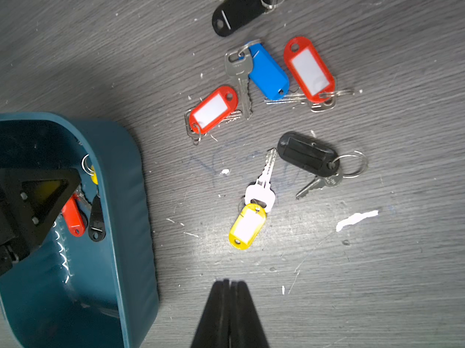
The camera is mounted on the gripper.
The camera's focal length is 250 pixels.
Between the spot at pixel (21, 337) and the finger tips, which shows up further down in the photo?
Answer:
The spot at pixel (21, 337) is further down in the photo.
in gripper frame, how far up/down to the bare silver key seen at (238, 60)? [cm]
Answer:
For the arm to point straight at the bare silver key seen at (238, 60), its up/down shift in the gripper's frame is 5.9 cm up.
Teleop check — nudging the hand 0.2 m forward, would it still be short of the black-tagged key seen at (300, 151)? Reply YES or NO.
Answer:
NO.
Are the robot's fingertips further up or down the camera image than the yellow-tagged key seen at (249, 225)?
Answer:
The robot's fingertips are further down in the camera image.
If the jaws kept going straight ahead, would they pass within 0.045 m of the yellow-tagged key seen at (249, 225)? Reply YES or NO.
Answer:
NO.
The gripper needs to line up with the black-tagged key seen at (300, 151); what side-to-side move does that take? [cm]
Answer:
4.9 cm right to line up with the black-tagged key seen at (300, 151).
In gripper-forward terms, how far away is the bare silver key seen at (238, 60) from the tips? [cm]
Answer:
Close to 14.8 cm.
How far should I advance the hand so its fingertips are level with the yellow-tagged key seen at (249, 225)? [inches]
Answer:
That'd be 4.3 in.
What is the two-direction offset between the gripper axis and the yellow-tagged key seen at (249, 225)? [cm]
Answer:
The sideways and vertical offset from the gripper's axis to the yellow-tagged key seen at (249, 225) is 0.9 cm right and 6.9 cm down.
